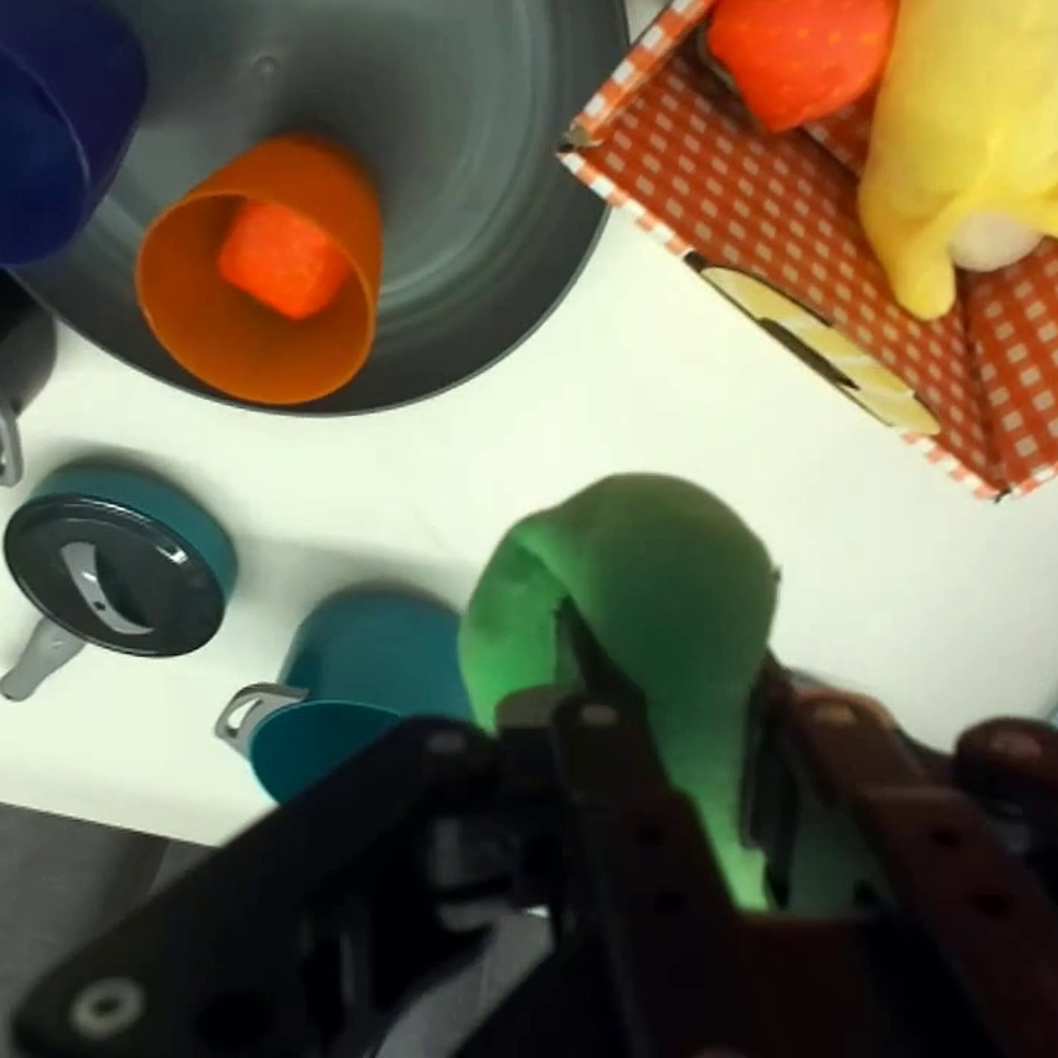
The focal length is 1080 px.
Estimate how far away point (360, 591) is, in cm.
55.4
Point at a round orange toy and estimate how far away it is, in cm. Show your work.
Location: (285, 266)
Edges: (231, 228), (339, 293)
Apparent size = √((339 - 231)² + (293 - 228)²) = 126 px
Actual size ≈ 4.3 cm
Distance = focal length × actual size / apparent size = 1080 × 4.3 / 126 = 36.9 cm
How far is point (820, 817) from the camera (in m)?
0.109
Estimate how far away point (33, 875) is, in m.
1.281
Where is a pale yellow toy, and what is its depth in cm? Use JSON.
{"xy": [991, 171], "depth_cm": 29.4}
